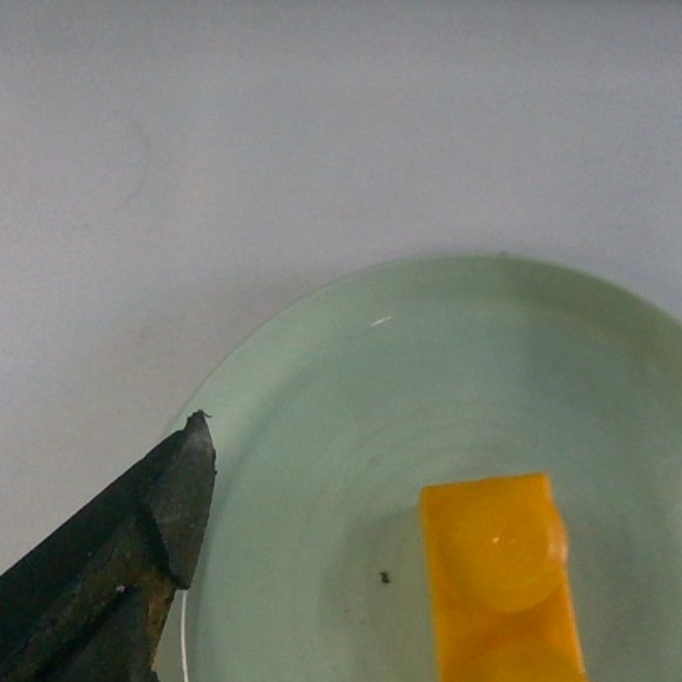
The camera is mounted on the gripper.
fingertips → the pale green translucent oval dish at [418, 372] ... 10.3 centimeters.
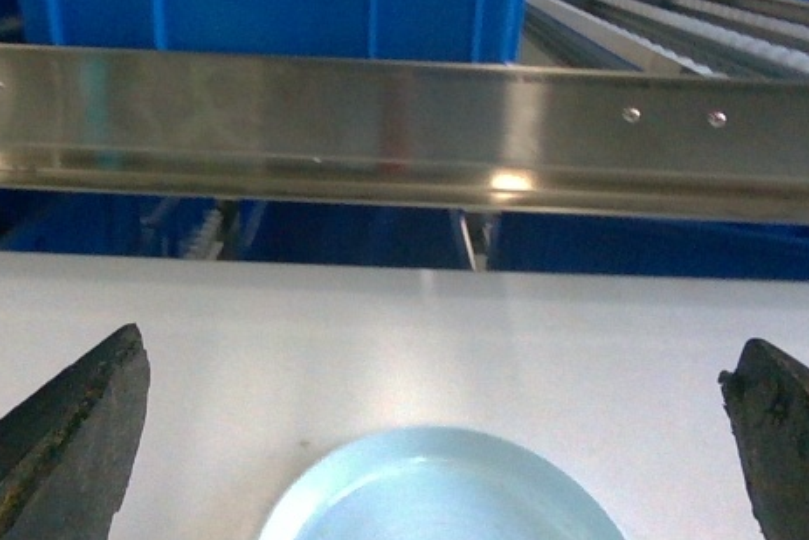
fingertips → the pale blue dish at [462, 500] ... 30.7 centimeters.
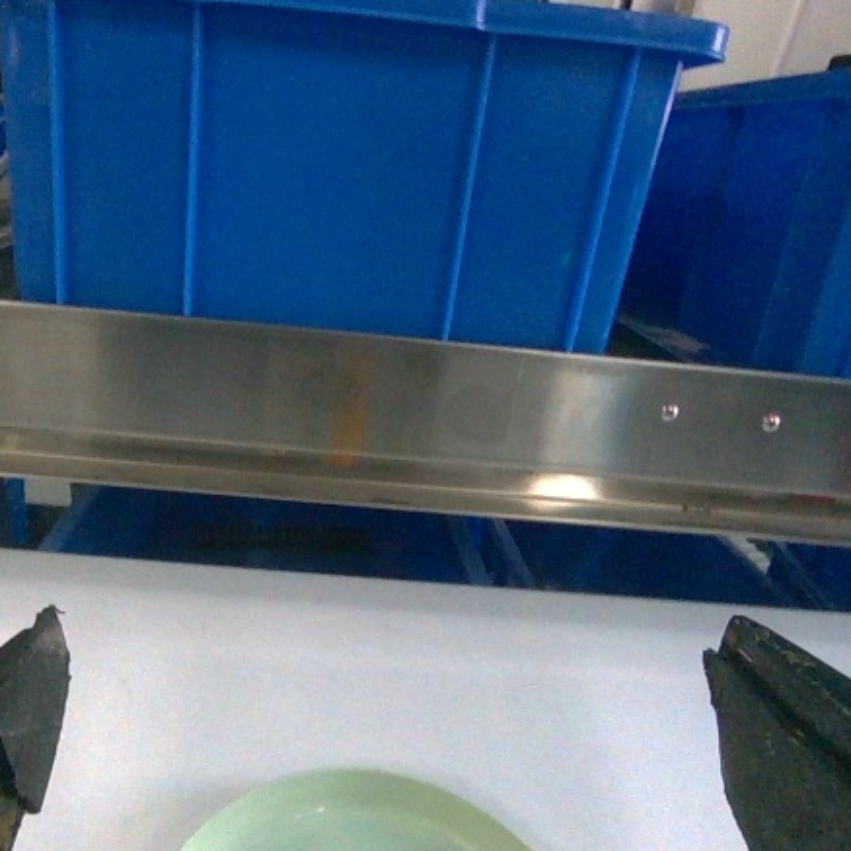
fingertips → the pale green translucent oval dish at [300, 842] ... 28.3 centimeters.
